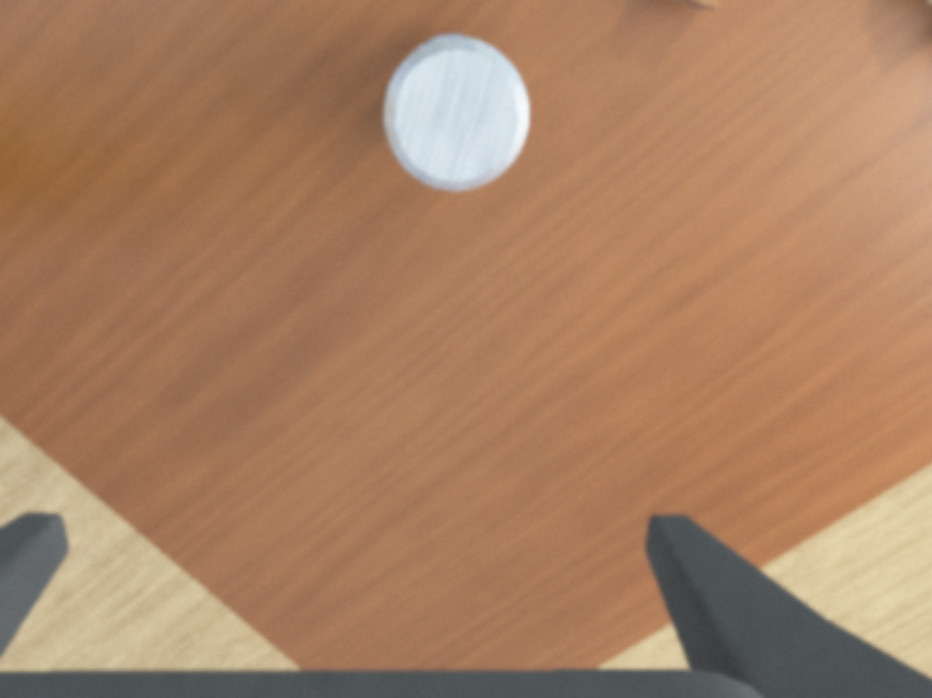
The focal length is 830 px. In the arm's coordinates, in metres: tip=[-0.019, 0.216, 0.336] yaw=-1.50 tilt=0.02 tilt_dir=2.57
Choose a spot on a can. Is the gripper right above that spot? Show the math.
Can: pixel (456, 113)
Spot straight below the gripper: (419, 163)
Offset right in the image ~ 0.017 m
Offset up in the image ~ 0.037 m
Image right, in the arm's axes = (cos(yaw), sin(yaw)) = (cos(-1.50), sin(-1.50)) = (0.071, -0.997)
Image up, in the arm's axes = (-sin(yaw), cos(yaw)) = (0.997, 0.071)
Move = offset right * image right + offset up * image up = 0.017 * (0.071, -0.997) + 0.037 * (0.997, 0.071) = (0.038, -0.014) m
New position = tip + move = (-0.019, 0.216) + (0.038, -0.014) = (0.019, 0.202) m
Distance to move = sqrt(0.038**2 + (-0.014)**2) = 0.040 m
Lined up (within 0.02 m)? 0.040 >= 0.02, so no
